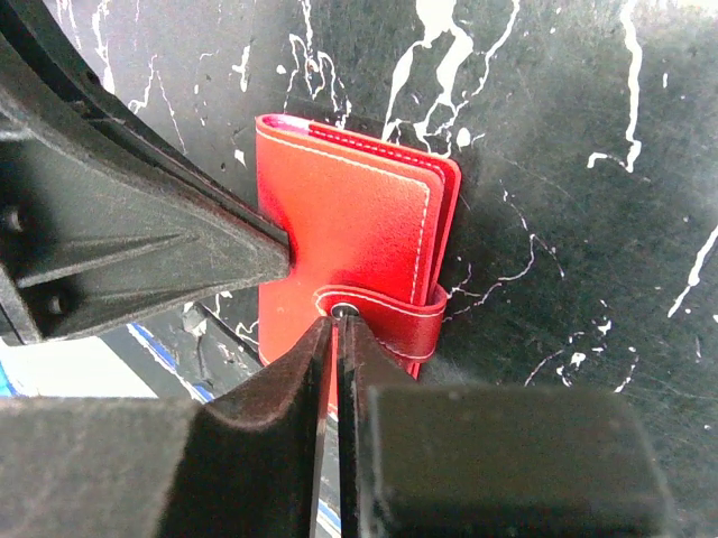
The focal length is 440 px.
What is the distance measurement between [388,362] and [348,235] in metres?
0.054

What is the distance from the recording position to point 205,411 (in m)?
0.038

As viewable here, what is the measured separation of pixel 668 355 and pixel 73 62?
0.185m

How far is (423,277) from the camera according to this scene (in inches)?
5.12

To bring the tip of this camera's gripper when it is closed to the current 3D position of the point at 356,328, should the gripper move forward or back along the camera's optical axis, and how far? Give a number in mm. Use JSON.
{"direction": "back", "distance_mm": 23}

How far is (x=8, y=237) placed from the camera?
116 mm

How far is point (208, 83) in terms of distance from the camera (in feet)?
0.584

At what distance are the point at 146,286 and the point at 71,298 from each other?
23mm

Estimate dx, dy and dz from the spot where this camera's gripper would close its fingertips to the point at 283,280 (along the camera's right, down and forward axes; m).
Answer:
(-0.021, -0.014, 0.020)

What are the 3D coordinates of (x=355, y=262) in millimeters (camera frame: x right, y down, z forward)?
(-2, -3, 143)

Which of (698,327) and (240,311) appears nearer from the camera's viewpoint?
(698,327)

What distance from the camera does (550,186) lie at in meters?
0.117

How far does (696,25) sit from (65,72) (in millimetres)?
154

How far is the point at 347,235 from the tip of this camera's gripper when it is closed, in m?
0.030

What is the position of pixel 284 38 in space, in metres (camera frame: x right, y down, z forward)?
(-0.026, -0.080, 0.149)

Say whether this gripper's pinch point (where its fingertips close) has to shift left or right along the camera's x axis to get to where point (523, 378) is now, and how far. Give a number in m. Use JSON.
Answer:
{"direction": "right", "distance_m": 0.061}

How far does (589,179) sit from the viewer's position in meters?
0.111

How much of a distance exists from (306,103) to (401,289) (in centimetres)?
7.3

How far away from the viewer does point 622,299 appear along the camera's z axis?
0.117 metres

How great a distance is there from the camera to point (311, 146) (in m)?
0.134

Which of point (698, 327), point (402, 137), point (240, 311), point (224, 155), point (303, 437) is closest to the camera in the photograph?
point (303, 437)

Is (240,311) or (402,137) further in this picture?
(240,311)

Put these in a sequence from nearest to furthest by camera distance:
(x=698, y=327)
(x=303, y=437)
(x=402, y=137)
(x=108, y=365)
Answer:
(x=303, y=437) → (x=698, y=327) → (x=402, y=137) → (x=108, y=365)

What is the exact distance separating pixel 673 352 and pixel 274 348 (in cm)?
14.0

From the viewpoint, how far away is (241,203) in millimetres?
152

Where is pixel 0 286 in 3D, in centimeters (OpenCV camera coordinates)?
(-9.6, 0.3, 11.6)

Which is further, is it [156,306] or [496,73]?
[156,306]
